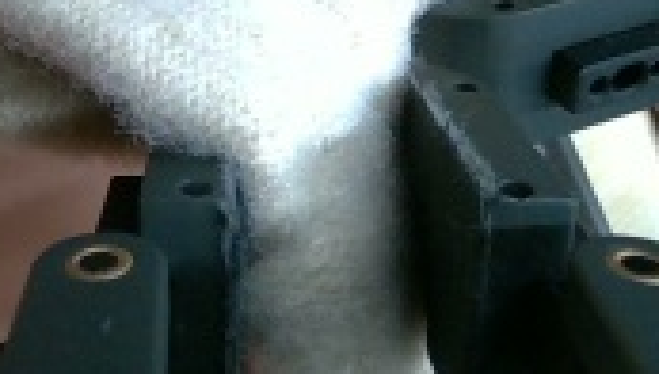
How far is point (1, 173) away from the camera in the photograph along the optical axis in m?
0.179

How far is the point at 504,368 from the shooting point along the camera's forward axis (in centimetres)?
7.6

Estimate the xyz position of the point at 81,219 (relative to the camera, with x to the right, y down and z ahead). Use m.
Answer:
(-0.057, 0.007, 0.189)

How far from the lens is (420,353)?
0.092 metres

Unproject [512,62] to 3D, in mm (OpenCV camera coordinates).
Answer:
(25, -18, 118)

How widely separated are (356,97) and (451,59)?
0.030m

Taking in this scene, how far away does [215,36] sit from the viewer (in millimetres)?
79

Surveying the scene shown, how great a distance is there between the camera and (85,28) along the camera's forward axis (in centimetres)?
7.9

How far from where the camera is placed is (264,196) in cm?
8.1

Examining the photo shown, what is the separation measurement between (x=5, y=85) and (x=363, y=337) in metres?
0.047

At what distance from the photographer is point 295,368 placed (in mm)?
90

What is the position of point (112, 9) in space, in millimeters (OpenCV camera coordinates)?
(-21, -17, 78)

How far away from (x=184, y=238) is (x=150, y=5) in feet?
0.076

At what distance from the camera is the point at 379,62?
0.097m

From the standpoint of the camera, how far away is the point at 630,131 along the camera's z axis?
417 mm
